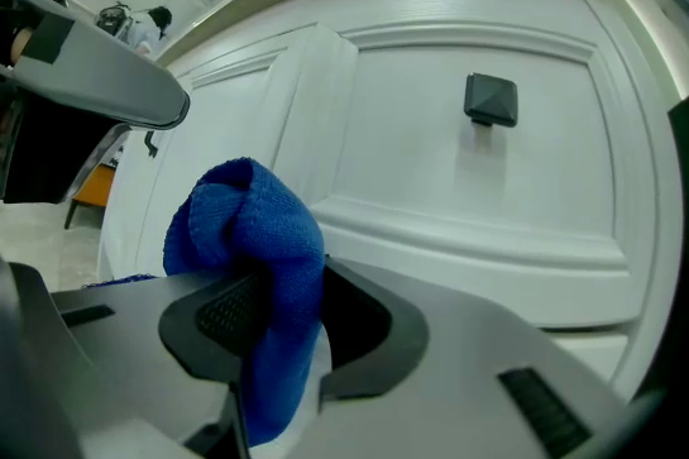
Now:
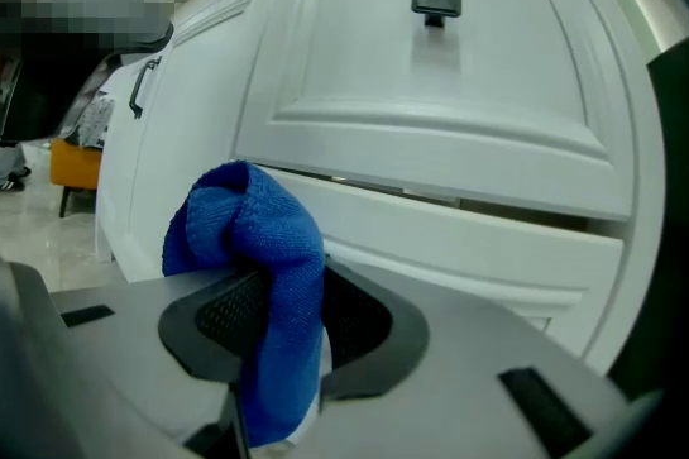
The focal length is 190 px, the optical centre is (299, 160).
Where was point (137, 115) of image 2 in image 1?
[152, 153]
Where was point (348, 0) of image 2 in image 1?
[388, 78]
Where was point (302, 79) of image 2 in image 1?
[335, 172]
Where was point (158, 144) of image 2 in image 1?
[172, 195]
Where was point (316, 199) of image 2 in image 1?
hidden
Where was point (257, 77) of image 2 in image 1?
[283, 158]
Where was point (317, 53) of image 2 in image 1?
[353, 142]
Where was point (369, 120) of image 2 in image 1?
[407, 239]
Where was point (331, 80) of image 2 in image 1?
[368, 180]
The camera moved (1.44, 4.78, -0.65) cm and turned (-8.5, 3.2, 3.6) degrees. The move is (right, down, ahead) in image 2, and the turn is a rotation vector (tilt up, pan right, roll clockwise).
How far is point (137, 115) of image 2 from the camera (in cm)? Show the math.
Match in image 1: (152, 153)
Lens distortion: too large to triangulate
Depth by eye ≈ 30.1 cm
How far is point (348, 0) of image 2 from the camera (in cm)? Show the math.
Match in image 1: (388, 78)
Lens distortion: too large to triangulate
Depth by eye ≈ 12.6 cm
